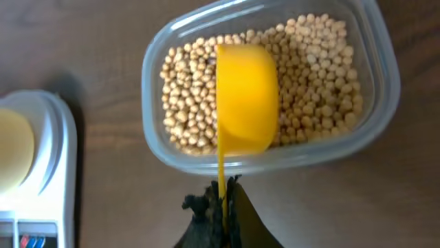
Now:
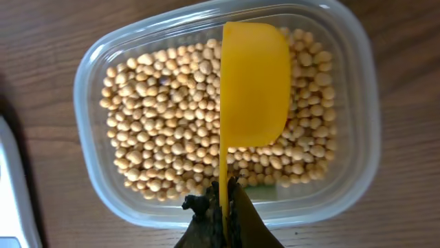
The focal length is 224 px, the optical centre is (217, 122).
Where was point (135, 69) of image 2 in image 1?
[189, 51]
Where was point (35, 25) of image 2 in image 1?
[113, 47]
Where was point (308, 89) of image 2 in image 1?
[330, 57]
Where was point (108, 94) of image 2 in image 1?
[166, 68]
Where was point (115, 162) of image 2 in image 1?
[164, 121]
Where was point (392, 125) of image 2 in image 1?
[422, 106]
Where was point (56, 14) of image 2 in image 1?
[130, 39]
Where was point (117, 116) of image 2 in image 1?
[172, 84]
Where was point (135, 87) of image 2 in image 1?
[188, 64]
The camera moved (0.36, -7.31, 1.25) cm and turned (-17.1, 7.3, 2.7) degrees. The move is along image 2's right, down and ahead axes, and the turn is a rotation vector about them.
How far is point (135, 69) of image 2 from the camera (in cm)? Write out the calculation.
Match in image 1: (189, 51)
Lens distortion: small
Without the rotation = (189, 51) rotated by (17.1, -7.3, -2.7) degrees = (146, -34)
Shift in y = -34 - 69 = -103 px
Pixels from centre = -34 - 122 = -156 px
Depth = (focal length * move down - pixels from centre * move ahead) / shift = (224 * (-7.31) - (-156) * 1.25) / (-103) = (-1637.44 - (-195)) / (-103) = -1442.44 / (-103) = 14.0 cm
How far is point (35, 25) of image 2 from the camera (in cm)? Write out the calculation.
Match in image 1: (113, 47)
Lens distortion: small
Without the rotation = (113, 47) rotated by (17.1, -7.3, -2.7) degrees = (47, -42)
Shift in y = -42 - 25 = -67 px
Pixels from centre = -42 - 122 = -164 px
Depth = (focal length * move down - pixels from centre * move ahead) / shift = (224 * (-7.31) - (-164) * 1.25) / (-67) = (-1637.44 - (-205)) / (-67) = -1432.44 / (-67) = 21.4 cm
